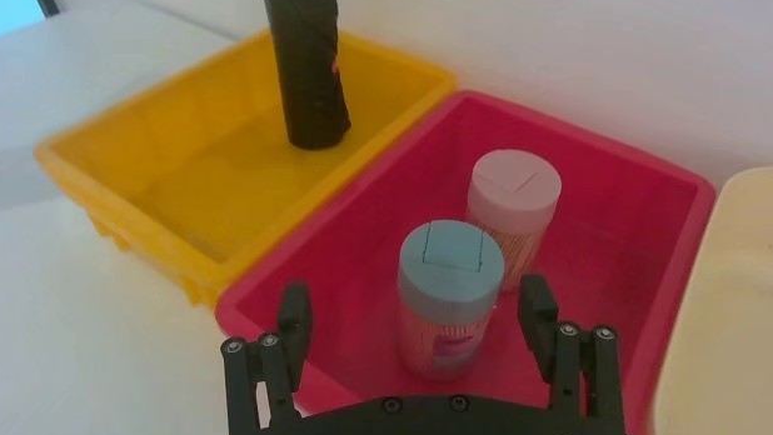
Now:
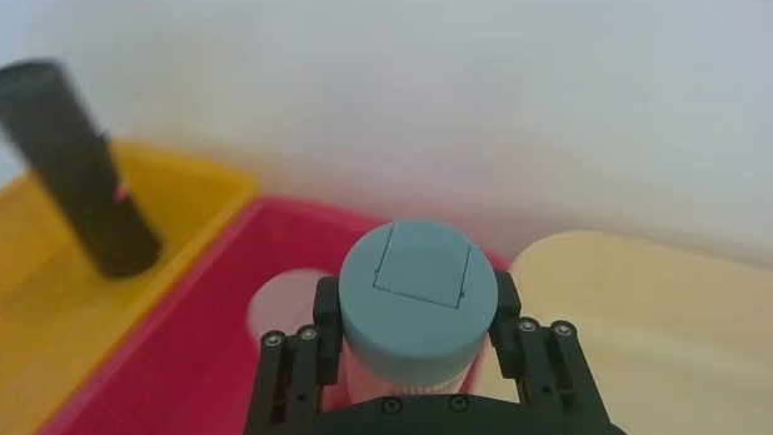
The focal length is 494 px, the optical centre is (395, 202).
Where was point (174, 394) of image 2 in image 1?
[369, 249]
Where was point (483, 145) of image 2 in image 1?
[702, 68]
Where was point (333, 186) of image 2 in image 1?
[517, 99]
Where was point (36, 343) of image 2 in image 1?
[240, 190]
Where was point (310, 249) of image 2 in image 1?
[500, 147]
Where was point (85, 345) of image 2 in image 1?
[282, 199]
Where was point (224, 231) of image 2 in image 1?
[430, 113]
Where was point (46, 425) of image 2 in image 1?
[294, 234]
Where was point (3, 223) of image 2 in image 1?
[223, 81]
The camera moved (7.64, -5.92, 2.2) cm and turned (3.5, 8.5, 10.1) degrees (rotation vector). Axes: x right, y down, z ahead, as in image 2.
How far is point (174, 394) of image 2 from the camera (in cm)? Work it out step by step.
Same point in image 1: (369, 249)
Lens distortion: small
Corrected for the turn = (369, 249) rotated by (-3.5, -8.5, -10.1) degrees = (306, 291)
Parallax in x = 306 − 174 = 132 px
Pixels from centre = 306 − 395 = -89 px
Depth = (focal length × move right − pixels from centre × move ahead) / parallax = (494 × 7.64 − (-89) × 2.2) / 132 = (3774.16 − (-195.8)) / 132 = 3969.96 / 132 = 30.1 cm
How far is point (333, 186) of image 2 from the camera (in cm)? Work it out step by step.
Same point in image 1: (517, 99)
Lens distortion: small
Corrected for the turn = (517, 99) rotated by (-3.5, -8.5, -10.1) degrees = (424, 119)
Parallax in x = 424 − 333 = 91 px
Pixels from centre = 424 − 395 = 29 px
Depth = (focal length × move right − pixels from centre × move ahead) / parallax = (494 × 7.64 − 29 × 2.2) / 91 = (3774.16 − 63.8) / 91 = 3710.36 / 91 = 40.8 cm
